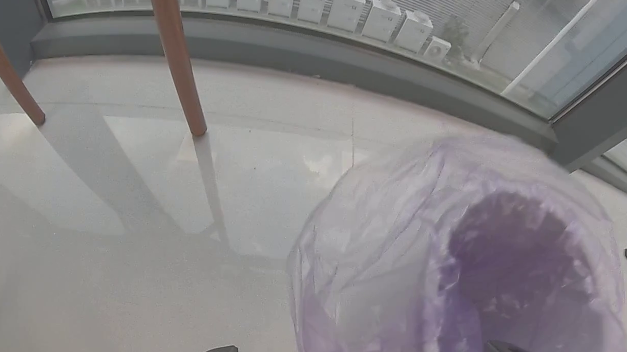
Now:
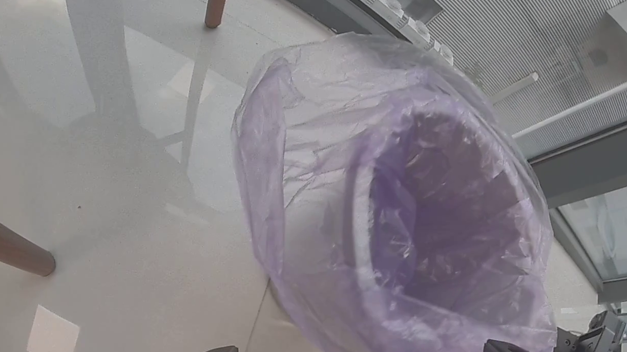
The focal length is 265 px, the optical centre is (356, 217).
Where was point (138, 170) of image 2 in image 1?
[199, 310]
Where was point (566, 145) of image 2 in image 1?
[583, 90]
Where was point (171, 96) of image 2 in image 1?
[195, 226]
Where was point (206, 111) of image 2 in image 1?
[234, 226]
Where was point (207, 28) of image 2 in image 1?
[196, 138]
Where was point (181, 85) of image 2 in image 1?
[199, 210]
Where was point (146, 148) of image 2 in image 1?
[197, 287]
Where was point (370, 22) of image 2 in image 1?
[346, 52]
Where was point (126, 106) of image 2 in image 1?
[159, 254]
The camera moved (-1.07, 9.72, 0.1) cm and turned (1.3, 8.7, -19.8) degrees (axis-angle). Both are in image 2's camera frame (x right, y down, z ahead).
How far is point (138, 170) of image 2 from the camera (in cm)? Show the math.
In image 1: (199, 310)
Lens distortion: too large to triangulate
Estimated depth ≈ 25.1 cm
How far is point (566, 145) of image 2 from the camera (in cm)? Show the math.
In image 1: (583, 90)
Lens distortion: too large to triangulate
Estimated depth ≈ 65.3 cm
